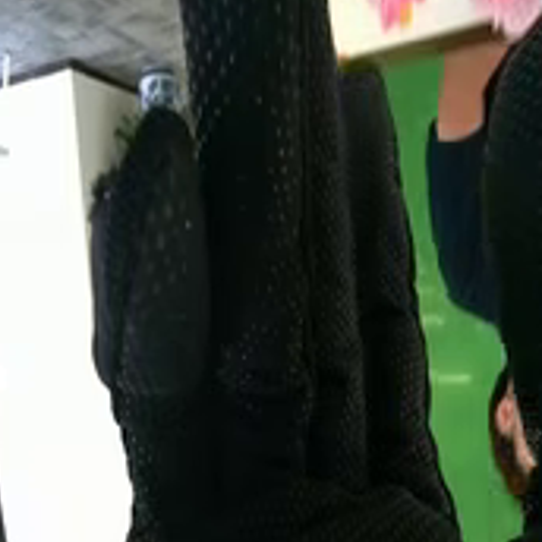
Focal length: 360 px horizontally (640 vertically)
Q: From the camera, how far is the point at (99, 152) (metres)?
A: 2.75 meters
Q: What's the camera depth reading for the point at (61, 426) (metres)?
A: 2.81 meters
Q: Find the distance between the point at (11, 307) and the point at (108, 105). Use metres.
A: 1.16 meters
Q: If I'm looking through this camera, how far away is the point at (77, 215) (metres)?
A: 2.68 meters
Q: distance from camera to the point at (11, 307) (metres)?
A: 2.83 meters
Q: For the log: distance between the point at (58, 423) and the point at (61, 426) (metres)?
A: 0.03 meters
